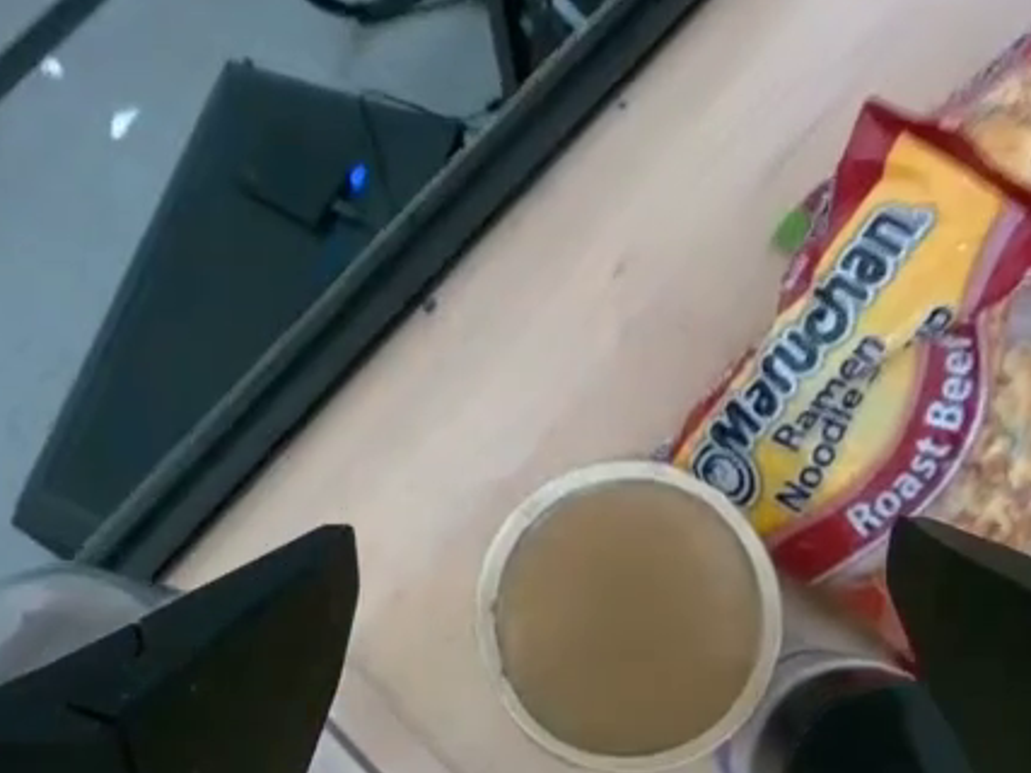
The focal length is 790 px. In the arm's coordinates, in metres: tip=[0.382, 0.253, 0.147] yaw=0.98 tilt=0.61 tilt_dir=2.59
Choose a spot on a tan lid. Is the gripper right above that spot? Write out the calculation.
Tan lid: pixel (636, 617)
Where the gripper would land: (605, 566)
Gap right in the picture ≈ 0.006 m
Gap up in the picture ≈ -0.009 m
Picture right, in the arm's axes = (cos(yaw), sin(yaw)) = (cos(0.98), sin(0.98)) = (0.557, 0.830)
Picture up, in the arm's axes = (-sin(yaw), cos(yaw)) = (-0.830, 0.557)
Move = gap right × picture right + gap up × picture up = 0.006 × (0.557, 0.830) + (-0.009) × (-0.830, 0.557) = (0.011, 0.000) m
New position = tip + move = (0.382, 0.253) + (0.011, 0.000) = (0.393, 0.253) m
Distance to move = √(0.011² + 0.000²) = 0.011 m
Lined up (within 0.02 m)? 0.011 < 0.02, so yes
